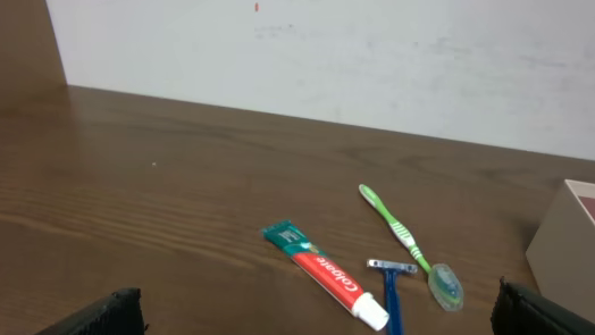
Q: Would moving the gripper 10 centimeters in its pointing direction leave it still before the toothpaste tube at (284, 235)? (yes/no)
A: Yes.
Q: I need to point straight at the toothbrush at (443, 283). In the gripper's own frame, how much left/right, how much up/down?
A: Right by 11.2 centimeters, down by 14.9 centimeters.
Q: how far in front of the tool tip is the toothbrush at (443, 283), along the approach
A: 17.0 centimeters.
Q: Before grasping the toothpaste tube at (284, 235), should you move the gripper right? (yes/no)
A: No.
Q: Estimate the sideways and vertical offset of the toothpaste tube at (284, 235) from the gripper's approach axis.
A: Left by 2.6 centimeters, down by 13.4 centimeters.
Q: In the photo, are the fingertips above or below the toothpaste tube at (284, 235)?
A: Below.
